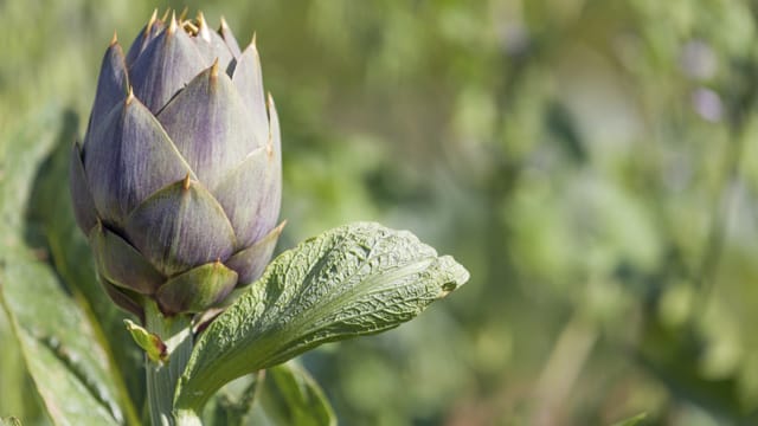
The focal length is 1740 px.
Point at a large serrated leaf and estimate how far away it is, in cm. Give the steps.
Position in the image: (318, 303)
Endpoints: (178, 386), (431, 249)
Size in the image = sqrt((431 - 178)**2 + (386 - 249)**2) = 288 px
Actual size ~ 10.1 cm
Distance from the camera = focal length * actual size / size in the image = 1740 * 10.1 / 288 = 61.0 cm
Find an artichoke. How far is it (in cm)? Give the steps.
Position in the image: (179, 169)
Endpoints: (172, 314), (186, 20)
Size in the image = sqrt((186 - 172)**2 + (314 - 20)**2) = 294 px
Actual size ~ 10.2 cm
Distance from the camera = focal length * actual size / size in the image = 1740 * 10.2 / 294 = 60.4 cm
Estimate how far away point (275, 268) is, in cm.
61.8
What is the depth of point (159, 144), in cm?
59.6
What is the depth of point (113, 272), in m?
0.614
